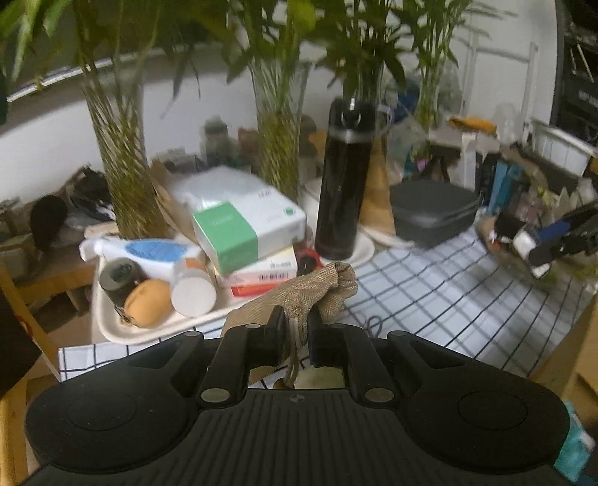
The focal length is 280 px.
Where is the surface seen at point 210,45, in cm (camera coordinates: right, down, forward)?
(-27.5, -65.1, 68.0)

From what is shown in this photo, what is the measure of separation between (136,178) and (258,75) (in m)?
0.25

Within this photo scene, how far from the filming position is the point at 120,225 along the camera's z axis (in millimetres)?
385

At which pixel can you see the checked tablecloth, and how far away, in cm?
(430, 299), 36.9 cm

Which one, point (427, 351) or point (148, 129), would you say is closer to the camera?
point (427, 351)

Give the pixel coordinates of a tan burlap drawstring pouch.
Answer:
(318, 290)

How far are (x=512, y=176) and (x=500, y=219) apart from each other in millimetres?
138

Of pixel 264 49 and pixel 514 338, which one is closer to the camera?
pixel 514 338

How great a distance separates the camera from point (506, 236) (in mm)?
476

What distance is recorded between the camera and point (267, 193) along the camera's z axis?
1.318 feet

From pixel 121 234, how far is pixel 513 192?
84.4cm

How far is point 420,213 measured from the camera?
425mm

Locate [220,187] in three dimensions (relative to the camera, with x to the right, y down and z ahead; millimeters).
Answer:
(-124, -102, 434)

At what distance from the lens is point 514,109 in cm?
65.3

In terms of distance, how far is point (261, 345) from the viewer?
0.10m

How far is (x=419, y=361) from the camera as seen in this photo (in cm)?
7.2

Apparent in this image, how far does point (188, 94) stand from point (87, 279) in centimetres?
64.3

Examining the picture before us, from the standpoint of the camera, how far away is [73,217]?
1.639 feet

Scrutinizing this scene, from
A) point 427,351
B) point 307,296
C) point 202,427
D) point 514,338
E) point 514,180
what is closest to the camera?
point 202,427
